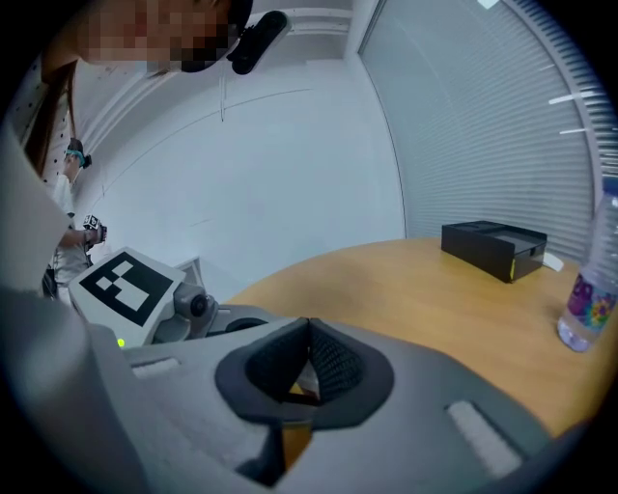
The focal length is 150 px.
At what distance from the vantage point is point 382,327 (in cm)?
18.5

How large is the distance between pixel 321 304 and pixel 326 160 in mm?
1227

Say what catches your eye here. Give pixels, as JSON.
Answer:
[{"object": "black box", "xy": [492, 250]}]

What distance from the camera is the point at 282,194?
1202mm

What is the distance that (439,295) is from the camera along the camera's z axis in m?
0.207

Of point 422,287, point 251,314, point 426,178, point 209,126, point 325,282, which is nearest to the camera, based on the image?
point 251,314

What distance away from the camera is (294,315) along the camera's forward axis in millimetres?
253

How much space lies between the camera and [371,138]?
1091 mm

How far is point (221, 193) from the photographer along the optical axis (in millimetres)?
1185

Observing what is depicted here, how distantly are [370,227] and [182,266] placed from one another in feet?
5.828

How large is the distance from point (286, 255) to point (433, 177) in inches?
49.08

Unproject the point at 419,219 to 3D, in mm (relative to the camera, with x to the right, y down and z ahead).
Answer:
(746, -185, 853)

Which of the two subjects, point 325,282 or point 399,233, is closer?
point 325,282

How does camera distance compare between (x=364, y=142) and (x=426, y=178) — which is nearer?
(x=426, y=178)

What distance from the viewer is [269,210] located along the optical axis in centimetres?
123.0

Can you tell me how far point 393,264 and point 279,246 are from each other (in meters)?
1.057

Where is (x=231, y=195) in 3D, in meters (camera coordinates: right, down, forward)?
(-0.725, -0.468, 1.192)

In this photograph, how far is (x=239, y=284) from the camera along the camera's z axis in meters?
1.374
